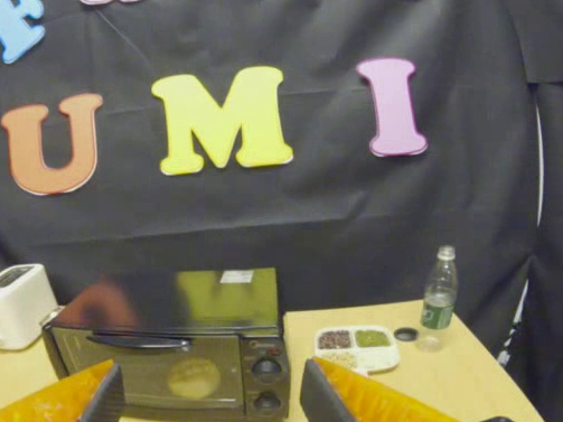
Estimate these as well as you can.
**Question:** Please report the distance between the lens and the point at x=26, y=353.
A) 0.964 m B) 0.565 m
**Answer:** B

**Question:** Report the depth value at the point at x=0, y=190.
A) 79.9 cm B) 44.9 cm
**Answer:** A

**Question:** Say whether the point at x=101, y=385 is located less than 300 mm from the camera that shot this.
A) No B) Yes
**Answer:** B

